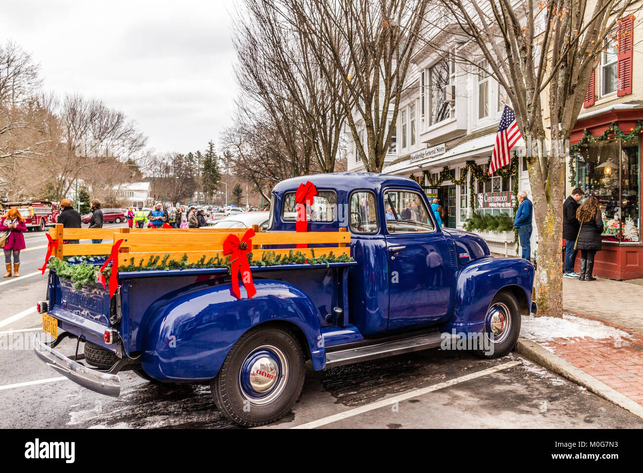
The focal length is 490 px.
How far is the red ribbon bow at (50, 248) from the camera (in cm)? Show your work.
Edges: (50, 234), (41, 274)
Real size ≈ 36.6 cm
Size in the image = √((50 - 41)² + (274 - 234)²) = 41 px
Depth = focal length × real size / size in the image = 490 × 36.6 / 41 = 437.4 cm
